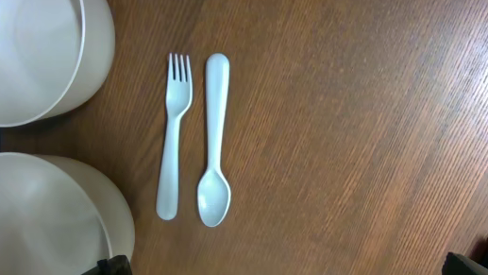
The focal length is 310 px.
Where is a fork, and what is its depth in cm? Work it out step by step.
Pixel: (178, 100)
Edge pixels: (168, 220), (182, 55)
Apparent size = sqrt((182 - 168)^2 + (220 - 55)^2) = 166 px
True size ≈ 16.2 cm
Distance from the camera = focal length * true size / apparent size = 310 * 16.2 / 166 = 30.3 cm
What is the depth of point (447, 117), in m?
0.265
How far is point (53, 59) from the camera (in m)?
0.303
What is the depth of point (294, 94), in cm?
27.9
